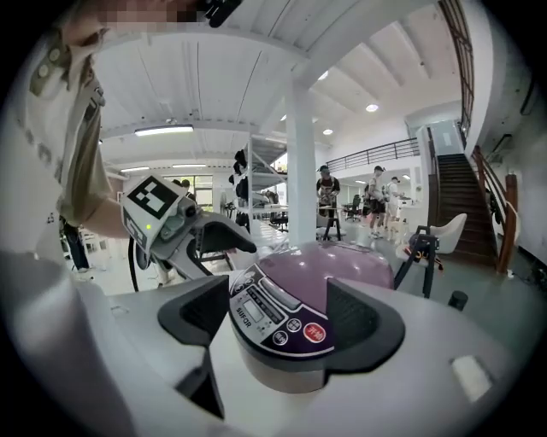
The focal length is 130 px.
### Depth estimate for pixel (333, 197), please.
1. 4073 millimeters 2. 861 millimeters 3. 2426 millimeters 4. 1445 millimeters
3. 2426 millimeters

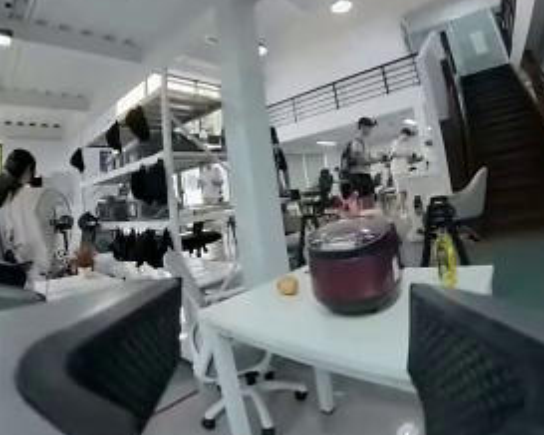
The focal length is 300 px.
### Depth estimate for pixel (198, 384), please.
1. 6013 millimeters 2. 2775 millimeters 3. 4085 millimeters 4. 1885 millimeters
4. 1885 millimeters

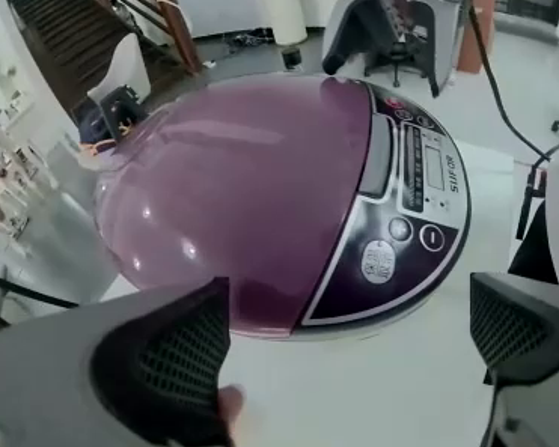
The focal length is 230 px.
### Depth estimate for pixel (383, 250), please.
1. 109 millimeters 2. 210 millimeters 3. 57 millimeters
1. 109 millimeters

